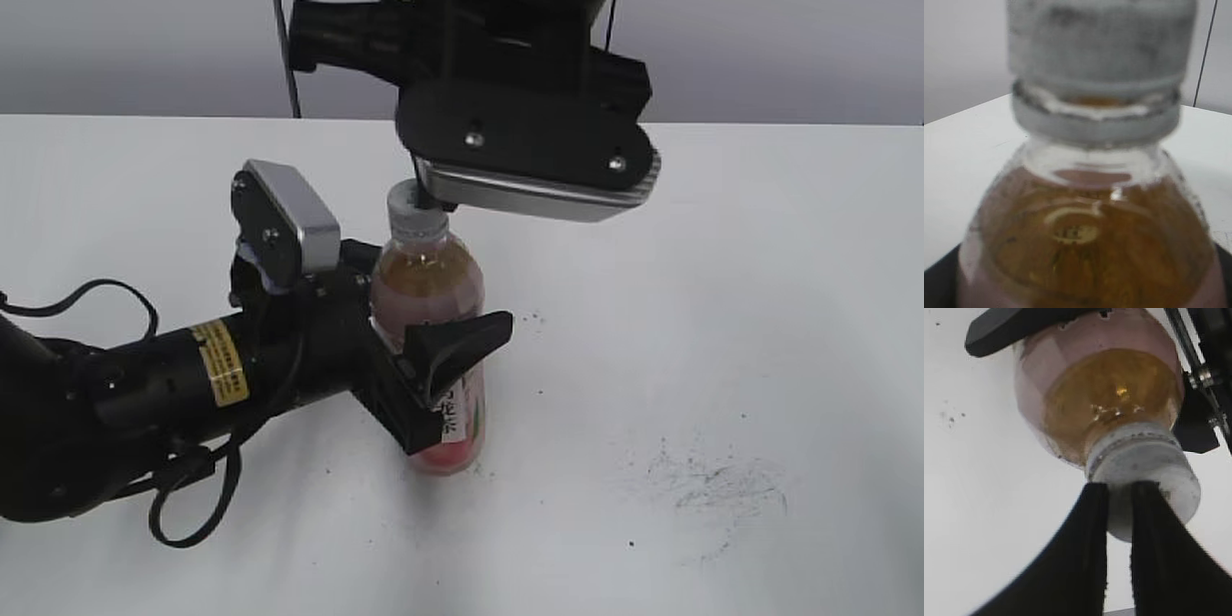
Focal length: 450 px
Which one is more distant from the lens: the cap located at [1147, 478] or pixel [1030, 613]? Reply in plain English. The cap located at [1147, 478] lies farther out.
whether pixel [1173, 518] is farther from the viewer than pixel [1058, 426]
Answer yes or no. No
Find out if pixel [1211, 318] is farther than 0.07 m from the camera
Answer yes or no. Yes
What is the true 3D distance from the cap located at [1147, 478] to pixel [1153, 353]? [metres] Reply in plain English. About 0.05 m.
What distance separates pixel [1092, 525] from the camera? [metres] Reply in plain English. It's about 0.09 m away.
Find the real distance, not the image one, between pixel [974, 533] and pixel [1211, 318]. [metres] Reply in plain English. My estimate is 0.33 m.
